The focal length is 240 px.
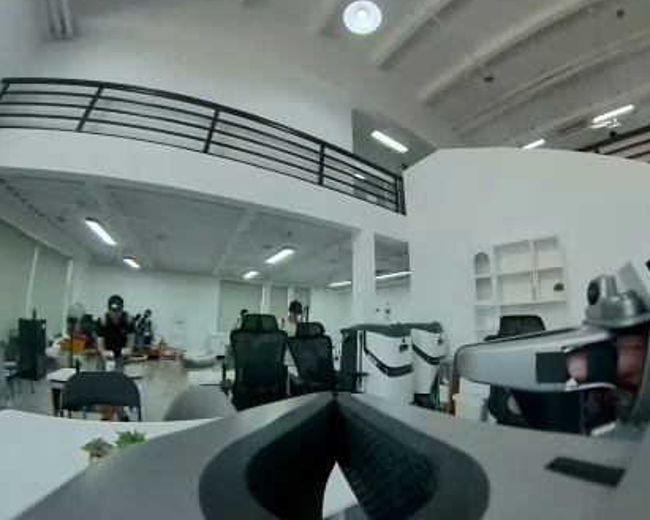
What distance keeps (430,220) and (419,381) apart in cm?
234.4

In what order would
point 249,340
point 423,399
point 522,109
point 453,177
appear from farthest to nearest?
point 522,109, point 453,177, point 423,399, point 249,340

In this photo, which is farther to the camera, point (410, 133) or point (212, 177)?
point (410, 133)

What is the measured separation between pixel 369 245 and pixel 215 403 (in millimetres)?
2932

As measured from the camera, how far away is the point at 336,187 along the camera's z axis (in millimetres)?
3745

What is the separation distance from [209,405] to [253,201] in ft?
7.43

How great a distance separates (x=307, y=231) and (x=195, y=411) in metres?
3.44

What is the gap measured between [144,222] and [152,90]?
2.02 meters

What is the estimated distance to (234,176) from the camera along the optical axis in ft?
8.71

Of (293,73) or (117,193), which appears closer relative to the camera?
(117,193)

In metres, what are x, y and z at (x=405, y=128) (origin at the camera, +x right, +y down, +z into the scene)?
(1.793, -2.978, 4.919)

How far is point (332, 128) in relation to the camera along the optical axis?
392.8cm

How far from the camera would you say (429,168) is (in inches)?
146.05

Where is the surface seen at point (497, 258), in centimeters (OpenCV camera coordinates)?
(203.1, -4.4, 246.8)

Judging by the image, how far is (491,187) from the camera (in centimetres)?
268.3

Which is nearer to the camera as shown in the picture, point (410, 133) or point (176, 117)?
point (176, 117)

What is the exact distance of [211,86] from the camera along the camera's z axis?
9.498 ft

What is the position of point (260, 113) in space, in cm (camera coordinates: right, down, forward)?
(-96.1, -220.3, 323.9)

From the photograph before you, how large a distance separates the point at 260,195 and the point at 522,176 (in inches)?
125.22

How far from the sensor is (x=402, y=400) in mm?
2155

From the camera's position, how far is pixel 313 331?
8.318 feet

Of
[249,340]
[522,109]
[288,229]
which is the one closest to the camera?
[249,340]

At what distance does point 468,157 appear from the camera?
304.0 cm
